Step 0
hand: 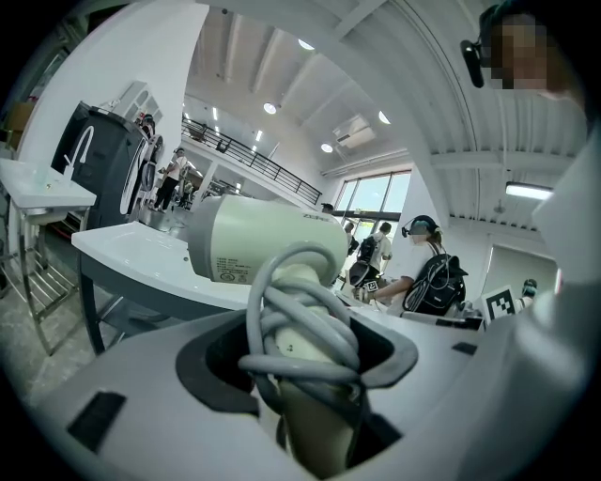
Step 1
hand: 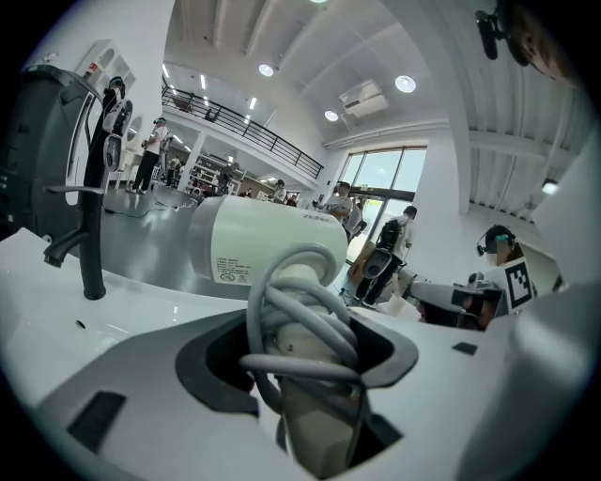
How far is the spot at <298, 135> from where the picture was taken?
5.46 m
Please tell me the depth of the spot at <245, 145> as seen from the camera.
4.48 m
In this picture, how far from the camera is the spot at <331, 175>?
5.64 m
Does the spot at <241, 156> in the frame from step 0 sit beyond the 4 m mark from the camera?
yes
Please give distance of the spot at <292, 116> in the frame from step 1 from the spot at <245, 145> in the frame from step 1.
2.56 m
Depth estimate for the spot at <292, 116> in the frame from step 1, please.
4.98 m
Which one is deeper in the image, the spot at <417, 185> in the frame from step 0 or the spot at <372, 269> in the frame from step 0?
the spot at <417, 185> in the frame from step 0
